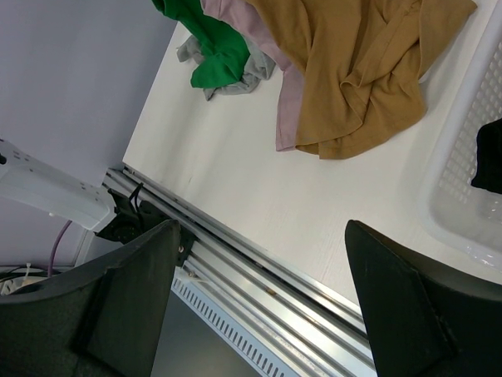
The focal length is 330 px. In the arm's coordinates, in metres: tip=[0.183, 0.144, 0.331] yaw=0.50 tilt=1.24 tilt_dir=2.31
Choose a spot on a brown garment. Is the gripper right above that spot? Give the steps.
Brown garment: pixel (363, 37)
Spot straight below the gripper: (415, 256)
Offset right in the picture ≈ -0.021 m
Offset up in the picture ≈ 0.309 m
Picture right, in the arm's axes = (cos(yaw), sin(yaw)) = (cos(0.50), sin(0.50)) = (0.878, 0.479)
Picture up, in the arm's axes = (-sin(yaw), cos(yaw)) = (-0.479, 0.878)
Move = offset right * picture right + offset up * picture up = -0.021 * (0.878, 0.479) + 0.309 * (-0.479, 0.878) = (-0.166, 0.261) m
Target = tip + move = (0.183, 0.144) + (-0.166, 0.261) = (0.017, 0.405) m
Length of the move = sqrt((-0.166)^2 + 0.261^2) = 0.309 m
Lined up (within 0.02 m)? 0.309 >= 0.02, so no
